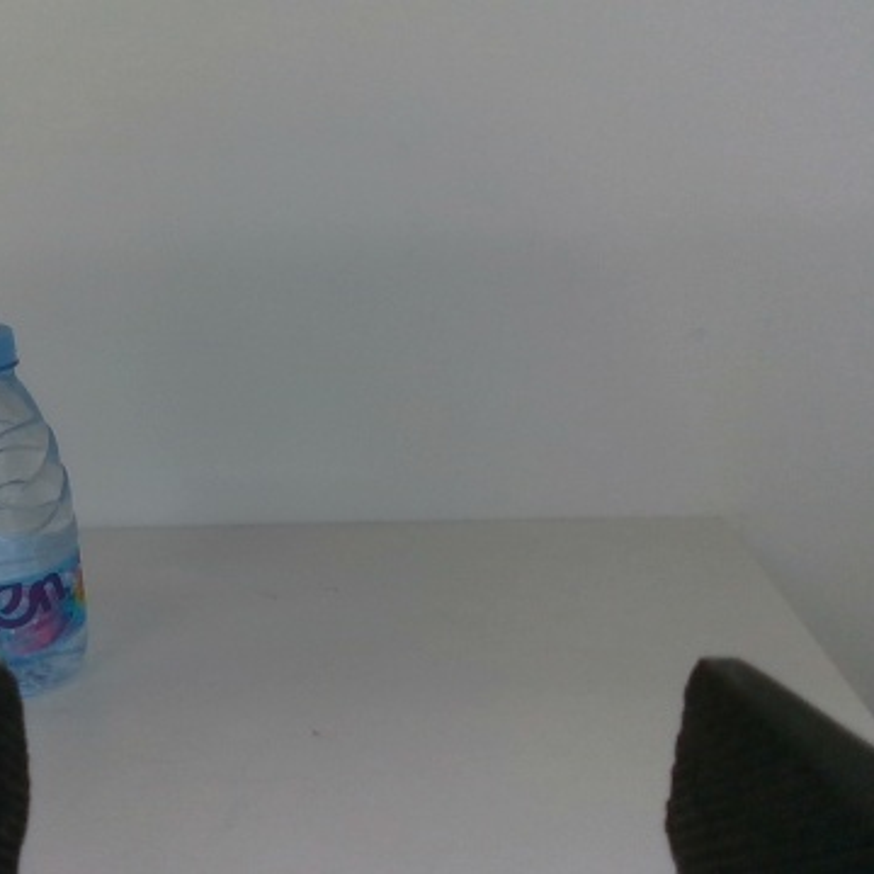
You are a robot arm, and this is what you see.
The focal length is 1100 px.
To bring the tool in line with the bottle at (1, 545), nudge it left.
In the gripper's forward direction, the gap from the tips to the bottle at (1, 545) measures 0.322 meters.
